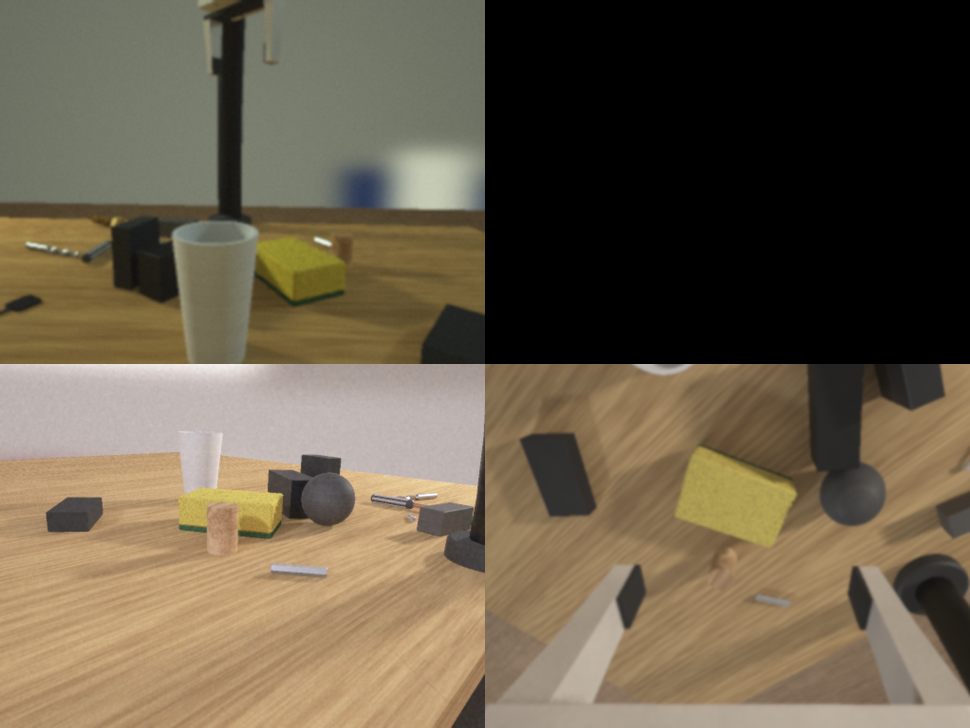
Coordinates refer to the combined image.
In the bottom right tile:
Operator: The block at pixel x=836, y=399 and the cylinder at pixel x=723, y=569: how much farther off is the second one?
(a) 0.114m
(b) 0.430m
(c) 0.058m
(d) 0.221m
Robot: (a) 0.114m
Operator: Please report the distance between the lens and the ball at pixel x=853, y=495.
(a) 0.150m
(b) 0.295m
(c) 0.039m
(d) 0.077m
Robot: (b) 0.295m
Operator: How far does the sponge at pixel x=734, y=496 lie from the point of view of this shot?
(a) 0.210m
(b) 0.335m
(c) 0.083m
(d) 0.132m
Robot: (b) 0.335m
